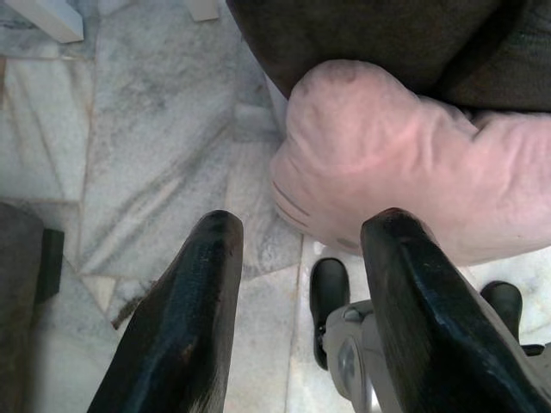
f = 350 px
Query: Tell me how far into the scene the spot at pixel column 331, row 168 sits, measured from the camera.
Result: 0.357 meters.
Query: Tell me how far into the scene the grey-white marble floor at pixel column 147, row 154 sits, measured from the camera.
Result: 0.671 meters.
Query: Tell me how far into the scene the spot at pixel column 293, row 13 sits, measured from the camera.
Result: 0.265 meters.
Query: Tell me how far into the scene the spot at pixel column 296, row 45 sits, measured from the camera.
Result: 0.310 meters.
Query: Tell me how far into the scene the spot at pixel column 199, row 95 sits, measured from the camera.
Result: 0.670 meters.
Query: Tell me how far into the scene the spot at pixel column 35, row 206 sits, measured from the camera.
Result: 0.686 meters.
